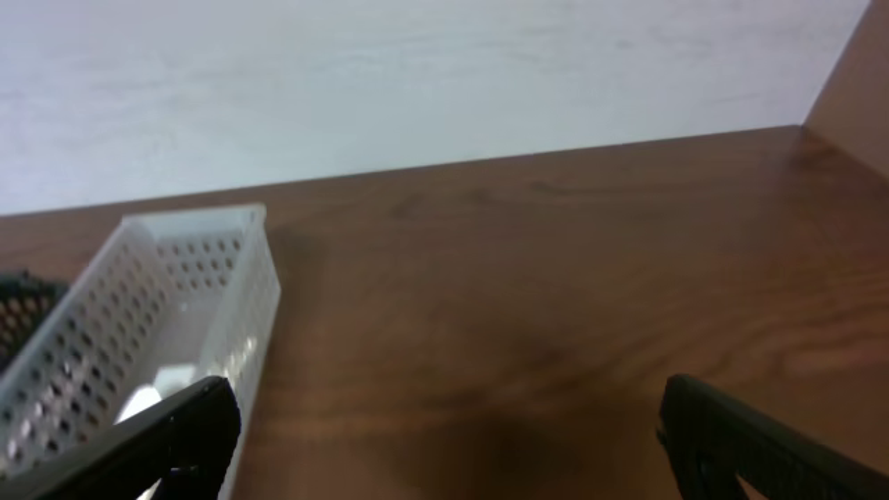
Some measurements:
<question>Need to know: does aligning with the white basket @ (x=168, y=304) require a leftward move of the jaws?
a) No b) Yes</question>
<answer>b</answer>
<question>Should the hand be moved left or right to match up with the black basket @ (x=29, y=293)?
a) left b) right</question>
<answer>a</answer>
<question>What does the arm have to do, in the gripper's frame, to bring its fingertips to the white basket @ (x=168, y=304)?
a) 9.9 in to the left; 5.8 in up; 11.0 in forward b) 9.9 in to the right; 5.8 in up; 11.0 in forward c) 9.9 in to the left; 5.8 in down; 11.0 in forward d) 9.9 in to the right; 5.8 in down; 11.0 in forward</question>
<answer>c</answer>
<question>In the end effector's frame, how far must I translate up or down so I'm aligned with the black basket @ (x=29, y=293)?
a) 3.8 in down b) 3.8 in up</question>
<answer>a</answer>
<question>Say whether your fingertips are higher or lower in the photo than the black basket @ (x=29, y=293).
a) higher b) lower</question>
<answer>b</answer>
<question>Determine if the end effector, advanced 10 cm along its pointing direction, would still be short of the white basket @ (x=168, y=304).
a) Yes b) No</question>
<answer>a</answer>
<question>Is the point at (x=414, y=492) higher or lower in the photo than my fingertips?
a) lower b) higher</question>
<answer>a</answer>
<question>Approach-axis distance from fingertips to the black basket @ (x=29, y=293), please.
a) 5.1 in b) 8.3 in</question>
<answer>b</answer>
